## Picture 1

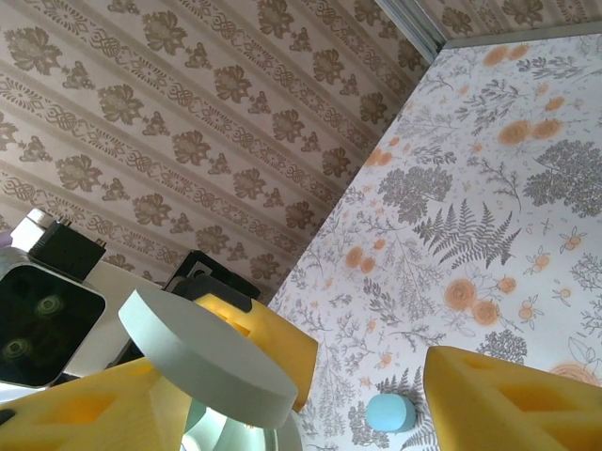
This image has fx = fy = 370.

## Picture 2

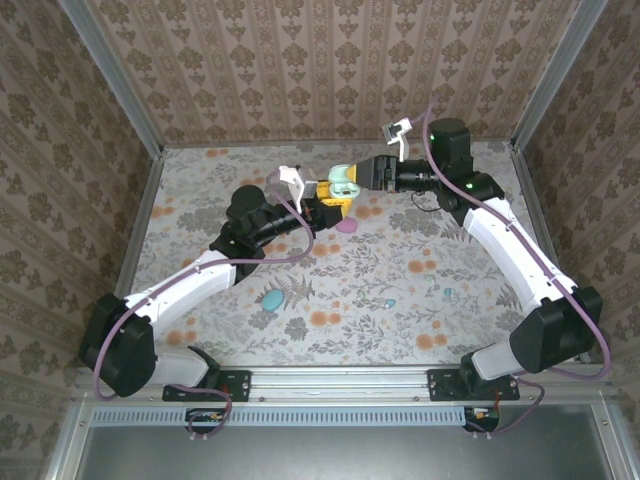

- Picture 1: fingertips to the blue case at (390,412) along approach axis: 22.2 cm
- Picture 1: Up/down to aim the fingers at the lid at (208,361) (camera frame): Up
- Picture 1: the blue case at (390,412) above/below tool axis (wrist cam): Down: 30.5 cm
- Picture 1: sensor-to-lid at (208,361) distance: 7.0 cm
